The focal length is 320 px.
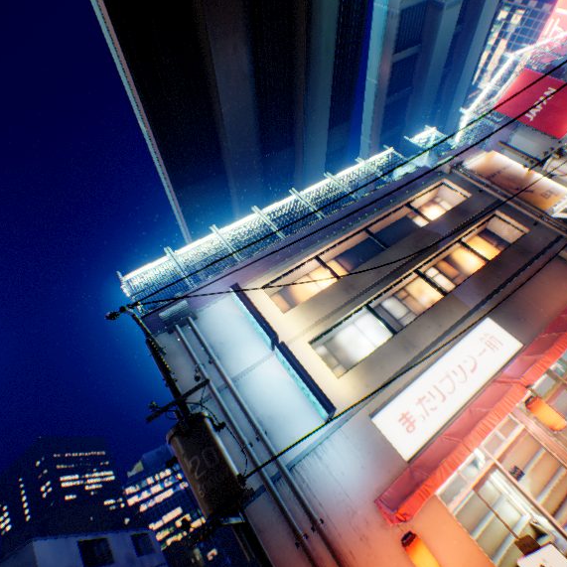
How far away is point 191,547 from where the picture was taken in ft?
195

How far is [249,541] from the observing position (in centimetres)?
588

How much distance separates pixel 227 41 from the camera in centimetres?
1801

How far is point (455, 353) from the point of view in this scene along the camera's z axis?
35.1ft

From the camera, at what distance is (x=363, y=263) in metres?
12.9

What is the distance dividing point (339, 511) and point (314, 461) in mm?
1289

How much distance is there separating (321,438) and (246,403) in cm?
243

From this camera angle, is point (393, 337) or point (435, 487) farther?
point (393, 337)

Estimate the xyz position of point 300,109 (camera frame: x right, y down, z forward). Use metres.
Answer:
(1.33, -13.37, 24.49)

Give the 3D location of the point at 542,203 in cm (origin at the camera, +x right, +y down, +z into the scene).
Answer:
(1214, -376, 1445)

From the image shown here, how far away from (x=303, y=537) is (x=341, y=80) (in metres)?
30.1

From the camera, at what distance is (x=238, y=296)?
1098cm

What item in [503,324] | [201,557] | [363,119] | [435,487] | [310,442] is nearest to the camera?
[435,487]

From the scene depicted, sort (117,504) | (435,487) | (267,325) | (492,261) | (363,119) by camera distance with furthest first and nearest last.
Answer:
(117,504) → (363,119) → (492,261) → (267,325) → (435,487)

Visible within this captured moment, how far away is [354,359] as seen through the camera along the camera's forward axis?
11.5 metres

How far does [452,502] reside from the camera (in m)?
8.22

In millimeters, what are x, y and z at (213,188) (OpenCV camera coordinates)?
(-5519, -7610, 25651)

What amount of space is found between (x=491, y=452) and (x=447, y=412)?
264cm

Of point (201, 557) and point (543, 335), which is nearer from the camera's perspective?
point (543, 335)

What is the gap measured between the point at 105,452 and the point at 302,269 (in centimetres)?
7582

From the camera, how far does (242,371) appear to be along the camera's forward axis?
1034 cm

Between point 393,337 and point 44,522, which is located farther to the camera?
point 44,522

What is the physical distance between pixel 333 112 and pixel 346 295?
2270cm
